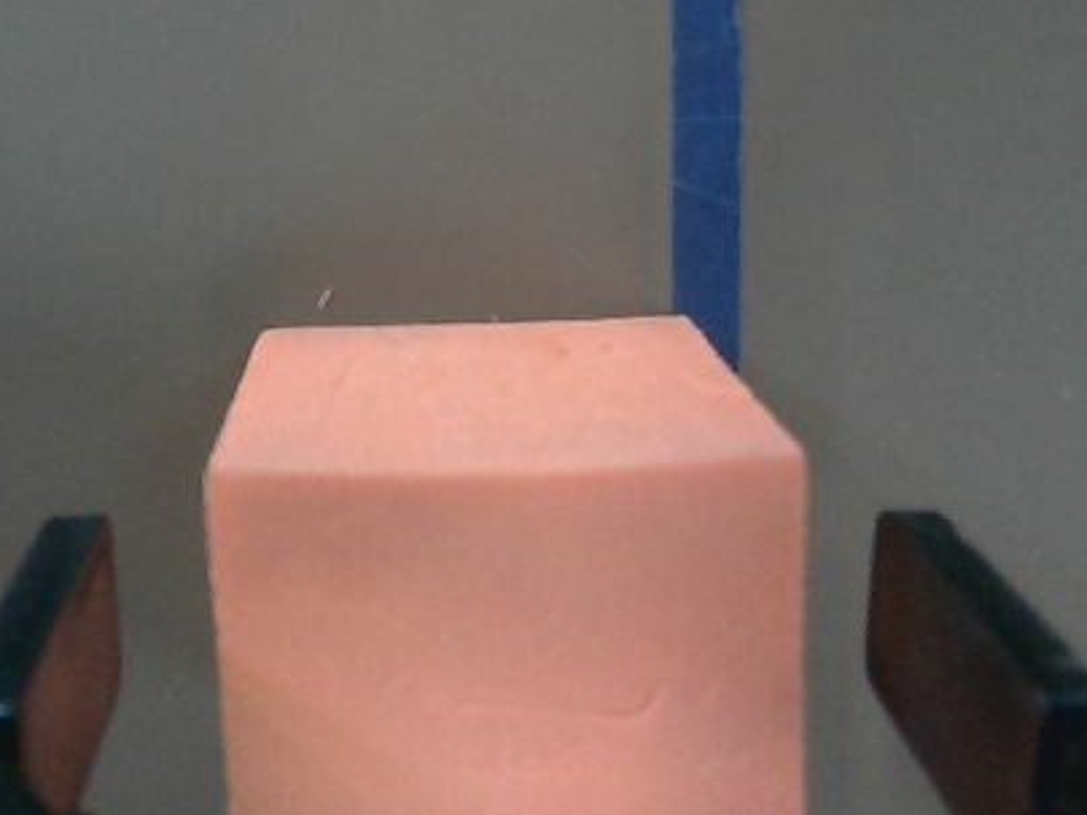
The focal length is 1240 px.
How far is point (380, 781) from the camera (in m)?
0.113
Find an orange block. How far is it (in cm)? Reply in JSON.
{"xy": [512, 544], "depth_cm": 11.3}
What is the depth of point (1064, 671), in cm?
10.3
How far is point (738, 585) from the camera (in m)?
0.113
